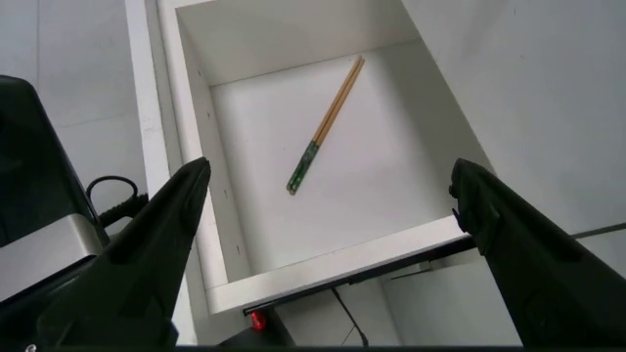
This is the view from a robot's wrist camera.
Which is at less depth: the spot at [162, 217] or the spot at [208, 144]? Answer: spot at [162, 217]
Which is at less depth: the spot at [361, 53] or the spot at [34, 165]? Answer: spot at [34, 165]
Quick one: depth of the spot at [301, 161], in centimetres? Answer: 41.3
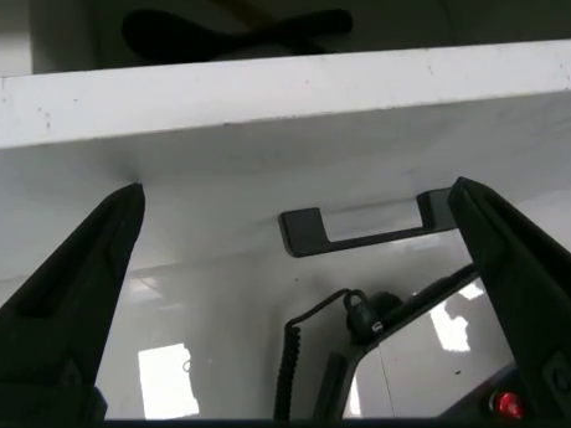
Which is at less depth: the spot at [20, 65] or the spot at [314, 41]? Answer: spot at [20, 65]
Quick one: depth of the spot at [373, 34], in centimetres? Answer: 34.9
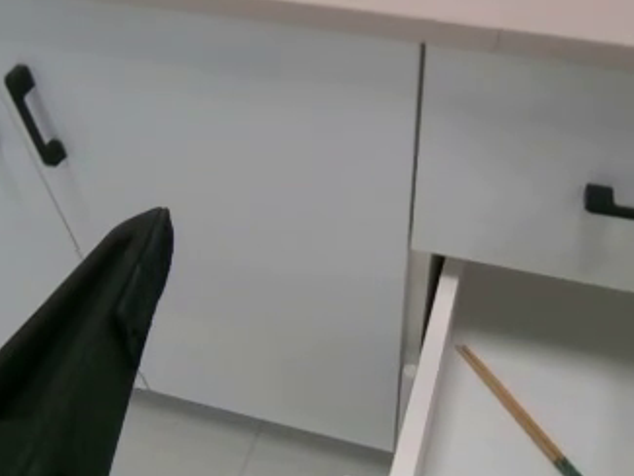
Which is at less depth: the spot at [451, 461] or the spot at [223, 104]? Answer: spot at [223, 104]
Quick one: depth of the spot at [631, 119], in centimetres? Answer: 41.3
